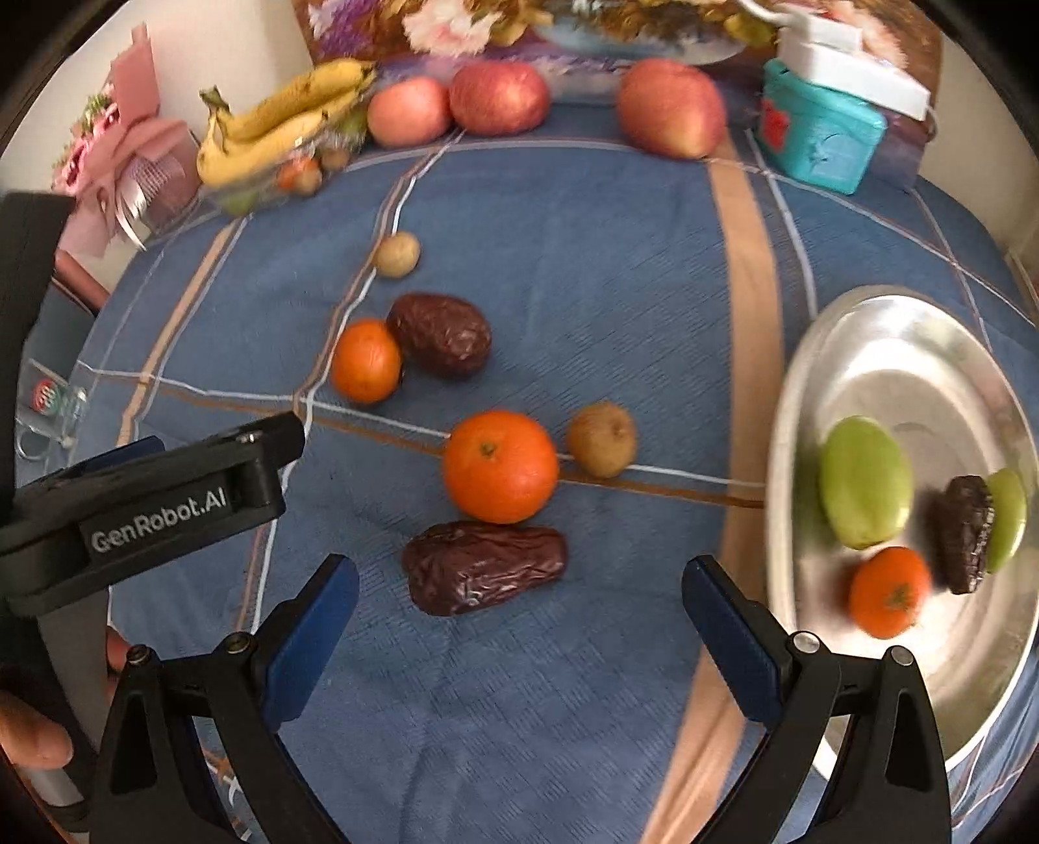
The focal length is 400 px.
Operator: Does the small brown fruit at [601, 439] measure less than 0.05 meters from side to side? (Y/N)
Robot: Y.
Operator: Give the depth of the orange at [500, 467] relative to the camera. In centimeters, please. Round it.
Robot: 12 centimeters.
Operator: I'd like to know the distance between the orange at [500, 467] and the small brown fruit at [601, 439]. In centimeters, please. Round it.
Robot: 3 centimeters.
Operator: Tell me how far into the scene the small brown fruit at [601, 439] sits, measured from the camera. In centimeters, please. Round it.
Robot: 13 centimeters.
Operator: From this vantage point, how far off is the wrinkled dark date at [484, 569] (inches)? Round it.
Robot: 5 inches.
